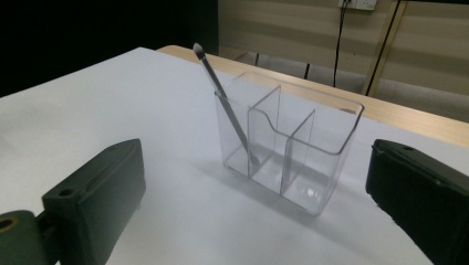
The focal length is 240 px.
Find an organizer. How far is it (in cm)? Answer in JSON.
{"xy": [293, 135], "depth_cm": 21.4}
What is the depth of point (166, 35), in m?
1.164
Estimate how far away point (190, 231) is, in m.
0.231
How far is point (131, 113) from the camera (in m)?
0.395
